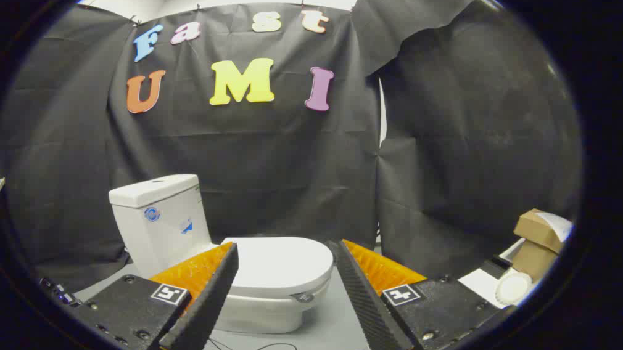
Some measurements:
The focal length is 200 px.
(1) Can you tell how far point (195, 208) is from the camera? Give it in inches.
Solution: 25.2 in
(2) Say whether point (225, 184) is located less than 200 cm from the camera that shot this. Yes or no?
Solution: Yes
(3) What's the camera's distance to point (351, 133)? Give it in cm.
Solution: 116.3 cm
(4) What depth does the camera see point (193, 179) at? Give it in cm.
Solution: 64.1 cm
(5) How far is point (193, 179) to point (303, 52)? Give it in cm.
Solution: 107.0 cm
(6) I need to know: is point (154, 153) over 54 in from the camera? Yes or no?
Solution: No
